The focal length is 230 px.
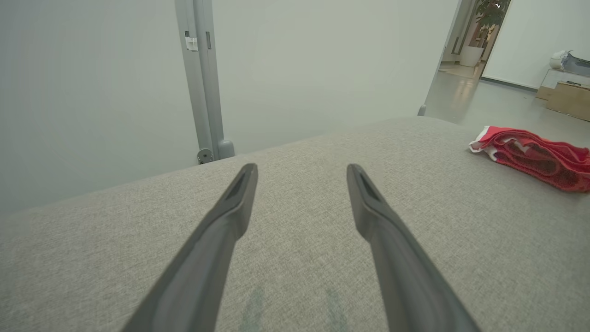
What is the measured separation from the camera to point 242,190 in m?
0.086

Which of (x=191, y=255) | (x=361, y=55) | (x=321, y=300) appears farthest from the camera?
(x=361, y=55)

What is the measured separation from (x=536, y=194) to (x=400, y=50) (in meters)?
0.716

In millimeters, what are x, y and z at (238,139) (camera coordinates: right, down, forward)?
(-157, -55, 630)

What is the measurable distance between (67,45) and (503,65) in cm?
471.3

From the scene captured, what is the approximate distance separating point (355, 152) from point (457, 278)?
195 mm

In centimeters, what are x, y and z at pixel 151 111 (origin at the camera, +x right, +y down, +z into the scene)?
(-30.2, -10.0, 46.8)

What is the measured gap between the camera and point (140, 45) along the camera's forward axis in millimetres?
409

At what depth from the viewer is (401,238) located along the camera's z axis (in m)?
0.068

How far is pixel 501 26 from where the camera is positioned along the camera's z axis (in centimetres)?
316.1

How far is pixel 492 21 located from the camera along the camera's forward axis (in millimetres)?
3363

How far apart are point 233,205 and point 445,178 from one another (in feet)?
0.950

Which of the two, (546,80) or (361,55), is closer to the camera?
(361,55)

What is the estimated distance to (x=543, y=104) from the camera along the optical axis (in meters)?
2.648

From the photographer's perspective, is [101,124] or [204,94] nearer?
[101,124]

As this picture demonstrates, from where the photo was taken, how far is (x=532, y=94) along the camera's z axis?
3.018 metres

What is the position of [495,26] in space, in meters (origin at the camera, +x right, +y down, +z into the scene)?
(3.137, -2.078, 3.371)

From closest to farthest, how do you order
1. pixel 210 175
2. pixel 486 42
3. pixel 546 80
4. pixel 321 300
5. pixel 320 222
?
pixel 321 300 → pixel 320 222 → pixel 210 175 → pixel 546 80 → pixel 486 42

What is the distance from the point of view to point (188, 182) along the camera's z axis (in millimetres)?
249

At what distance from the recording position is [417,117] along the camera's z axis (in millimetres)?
523

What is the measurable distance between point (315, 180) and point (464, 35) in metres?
4.928

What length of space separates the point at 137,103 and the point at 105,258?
0.389 meters

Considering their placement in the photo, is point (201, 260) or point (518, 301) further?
point (518, 301)
